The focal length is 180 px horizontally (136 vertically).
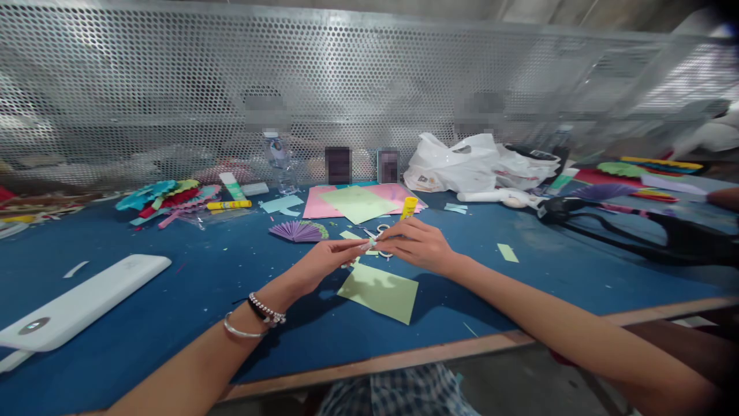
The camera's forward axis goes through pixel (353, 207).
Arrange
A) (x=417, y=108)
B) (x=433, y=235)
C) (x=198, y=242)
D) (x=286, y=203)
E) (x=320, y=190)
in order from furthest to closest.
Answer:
(x=417, y=108)
(x=320, y=190)
(x=286, y=203)
(x=198, y=242)
(x=433, y=235)

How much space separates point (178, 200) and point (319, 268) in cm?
51.9

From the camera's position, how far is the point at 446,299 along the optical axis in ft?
0.864

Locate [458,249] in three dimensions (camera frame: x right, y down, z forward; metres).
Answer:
(0.206, 0.109, 0.356)

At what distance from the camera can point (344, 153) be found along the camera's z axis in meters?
0.599

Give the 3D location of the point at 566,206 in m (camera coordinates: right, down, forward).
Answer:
(0.498, -0.005, 0.424)

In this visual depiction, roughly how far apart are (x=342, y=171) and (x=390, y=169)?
16.3cm

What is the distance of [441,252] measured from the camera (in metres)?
0.221

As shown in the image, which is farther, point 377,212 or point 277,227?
point 377,212

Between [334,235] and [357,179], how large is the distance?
1.183 feet

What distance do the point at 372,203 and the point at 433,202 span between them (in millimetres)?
180

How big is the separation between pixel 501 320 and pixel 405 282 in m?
0.129

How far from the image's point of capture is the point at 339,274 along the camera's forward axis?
303 mm

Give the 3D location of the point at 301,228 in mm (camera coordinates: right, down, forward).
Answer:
(-115, 61, 397)

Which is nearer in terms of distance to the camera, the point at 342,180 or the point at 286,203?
the point at 286,203

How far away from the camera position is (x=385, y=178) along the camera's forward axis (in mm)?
615

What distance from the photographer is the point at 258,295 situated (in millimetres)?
205

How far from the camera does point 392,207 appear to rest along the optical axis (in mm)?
488

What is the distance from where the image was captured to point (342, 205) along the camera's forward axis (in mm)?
507

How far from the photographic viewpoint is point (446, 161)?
0.472 m

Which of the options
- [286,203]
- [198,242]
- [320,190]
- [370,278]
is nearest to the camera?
[370,278]

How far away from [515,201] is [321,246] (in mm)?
553

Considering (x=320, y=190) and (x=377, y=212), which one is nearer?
(x=377, y=212)
